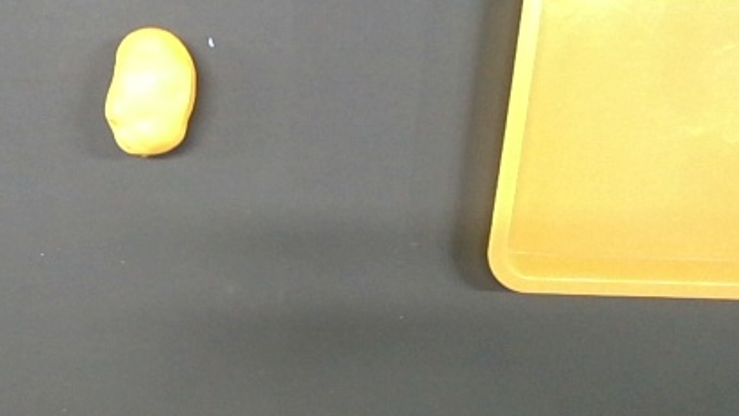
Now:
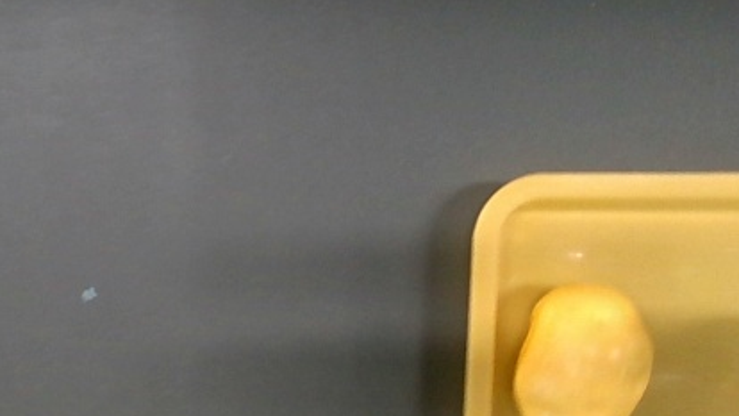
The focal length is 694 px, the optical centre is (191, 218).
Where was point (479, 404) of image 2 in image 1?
[517, 130]
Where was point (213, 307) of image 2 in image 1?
[313, 56]
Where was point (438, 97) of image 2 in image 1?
out of view
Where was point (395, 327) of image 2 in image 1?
[454, 76]
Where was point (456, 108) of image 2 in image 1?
out of view
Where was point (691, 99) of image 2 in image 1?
out of view
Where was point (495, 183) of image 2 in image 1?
out of view
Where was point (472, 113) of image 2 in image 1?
out of view
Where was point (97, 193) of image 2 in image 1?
out of view
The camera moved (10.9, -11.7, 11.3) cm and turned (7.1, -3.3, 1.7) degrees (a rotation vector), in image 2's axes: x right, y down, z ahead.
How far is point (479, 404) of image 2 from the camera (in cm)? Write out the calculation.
Match in image 1: (517, 130)
Lens distortion: small
Corrected for the turn = (517, 130) rotated by (-7.1, 3.3, -1.7) degrees = (562, 205)
Disparity in y = 205 − 404 = -199 px
Pixels from centre = 205 − 218 = -13 px
Depth = (focal length × move down − pixels from centre × move ahead) ÷ disparity = (694 × (-11.7) − (-13) × 11.3) ÷ (-199) = (-8119.8 − (-146.9)) ÷ (-199) = -7972.9 ÷ (-199) = 40.1 cm
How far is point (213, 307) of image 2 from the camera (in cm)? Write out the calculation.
Match in image 1: (313, 56)
Lens distortion: small
Corrected for the turn = (313, 56) rotated by (-7.1, 3.3, -1.7) degrees = (348, 139)
Disparity in y = 139 − 307 = -168 px
Pixels from centre = 139 − 218 = -79 px
Depth = (focal length × move down − pixels from centre × move ahead) ÷ disparity = (694 × (-11.7) − (-79) × 11.3) ÷ (-168) = (-8119.8 − (-892.7)) ÷ (-168) = -7227.1 ÷ (-168) = 43.0 cm
